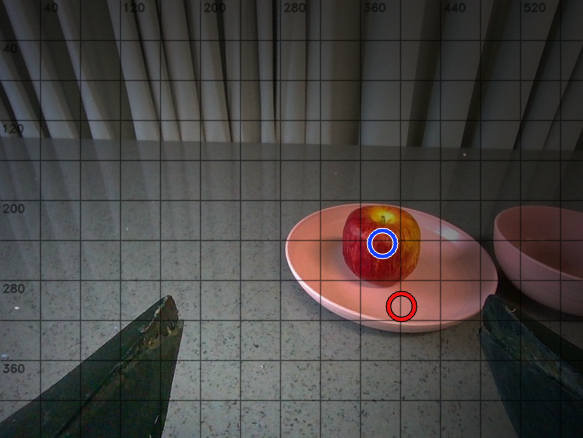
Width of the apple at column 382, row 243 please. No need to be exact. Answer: 67 mm
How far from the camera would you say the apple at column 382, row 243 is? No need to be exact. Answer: 301 mm
